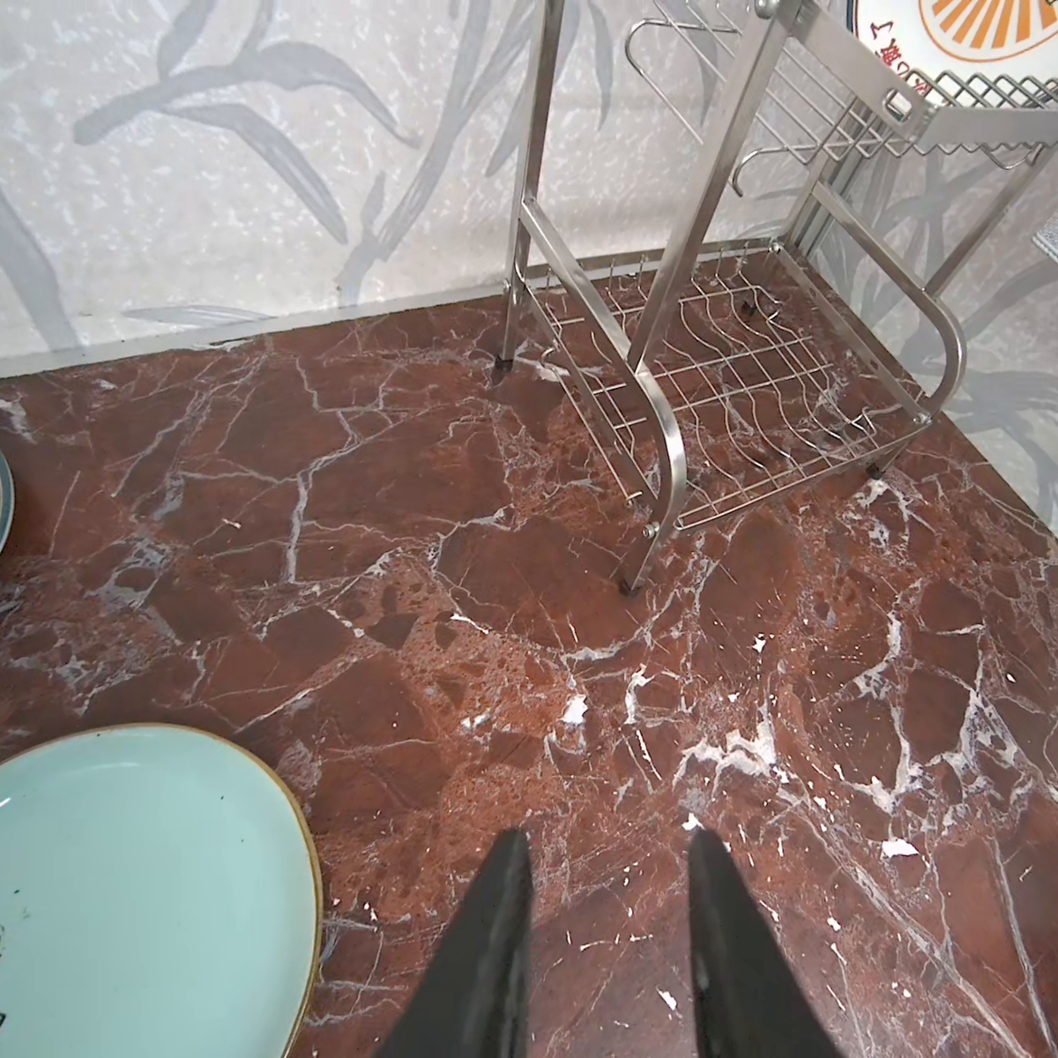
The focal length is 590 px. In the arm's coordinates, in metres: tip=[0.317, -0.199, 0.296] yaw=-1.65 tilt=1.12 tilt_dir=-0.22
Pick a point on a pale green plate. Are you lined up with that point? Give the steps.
Pale green plate: at (90, 909)
Spot straight below the gripper: (471, 947)
Offset right in the image ≈ -0.178 m
Offset up in the image ≈ 0.011 m
Image right, in the arm's axes = (cos(yaw), sin(yaw)) = (cos(-1.65), sin(-1.65)) = (-0.079, -0.997)
Image up, in the arm's axes = (-sin(yaw), cos(yaw)) = (0.997, -0.079)
Move = offset right · image right + offset up · image up = -0.178 · (-0.079, -0.997) + 0.011 · (0.997, -0.079) = (0.025, 0.177) m
New position = tip + move = (0.317, -0.199) + (0.025, 0.177) = (0.342, -0.022) m
Length of the move = √(0.025² + 0.177²) = 0.179 m
Lined up (within 0.02 m)? 0.179 ≥ 0.02, so no
